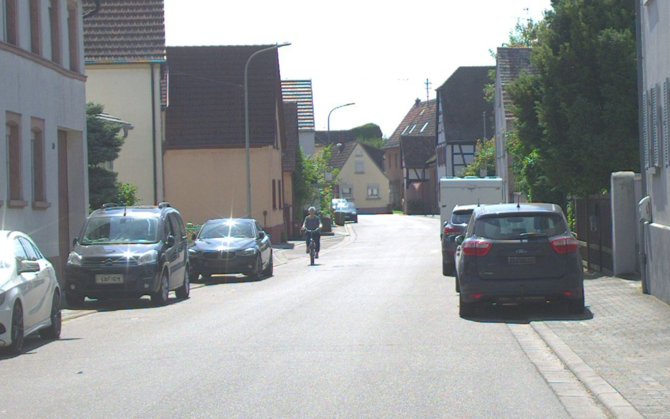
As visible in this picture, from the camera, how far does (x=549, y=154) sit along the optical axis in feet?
156

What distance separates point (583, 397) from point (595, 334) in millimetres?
7024

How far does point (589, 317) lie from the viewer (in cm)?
2492

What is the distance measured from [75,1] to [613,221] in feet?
39.9

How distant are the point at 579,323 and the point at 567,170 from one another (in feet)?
52.4

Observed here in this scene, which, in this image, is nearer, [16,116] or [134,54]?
[16,116]

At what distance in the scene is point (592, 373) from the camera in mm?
16315

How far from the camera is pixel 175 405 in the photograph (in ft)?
46.7

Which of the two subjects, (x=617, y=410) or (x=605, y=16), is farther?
(x=605, y=16)

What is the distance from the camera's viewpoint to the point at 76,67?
37.1 metres

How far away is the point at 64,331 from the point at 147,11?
38.6m

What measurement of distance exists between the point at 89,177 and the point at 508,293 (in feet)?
53.9

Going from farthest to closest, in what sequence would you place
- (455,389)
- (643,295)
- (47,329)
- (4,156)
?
(4,156) > (643,295) > (47,329) > (455,389)

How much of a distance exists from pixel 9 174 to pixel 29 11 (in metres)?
3.54

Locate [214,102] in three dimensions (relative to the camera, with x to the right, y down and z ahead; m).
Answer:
(-5.39, -4.75, 80.05)

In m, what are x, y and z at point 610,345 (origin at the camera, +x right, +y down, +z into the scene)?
(3.08, 1.51, 19.87)

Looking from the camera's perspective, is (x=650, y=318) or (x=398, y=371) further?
(x=650, y=318)

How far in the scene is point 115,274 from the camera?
102 feet

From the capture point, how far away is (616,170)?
37.9 metres

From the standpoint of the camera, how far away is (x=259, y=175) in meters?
78.9

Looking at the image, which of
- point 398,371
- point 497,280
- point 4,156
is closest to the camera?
point 398,371

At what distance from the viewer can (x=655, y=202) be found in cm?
2790

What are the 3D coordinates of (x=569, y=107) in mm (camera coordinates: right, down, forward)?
(5075, -2206, 38696)
